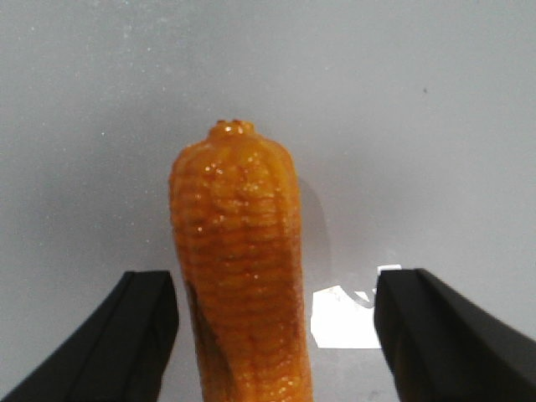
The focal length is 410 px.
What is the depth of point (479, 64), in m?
0.164
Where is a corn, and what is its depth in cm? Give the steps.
Position in the image: (235, 193)
Endpoints: (181, 266), (300, 259)
Size in pixels = √((300 − 181)² + (266 − 259)²) = 119 px
Real size ≈ 3.8 cm
Distance from the camera = focal length × real size / size in pixels = 410 × 3.8 / 119 = 13.1 cm
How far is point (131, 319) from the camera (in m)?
0.089
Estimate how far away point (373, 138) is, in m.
0.166
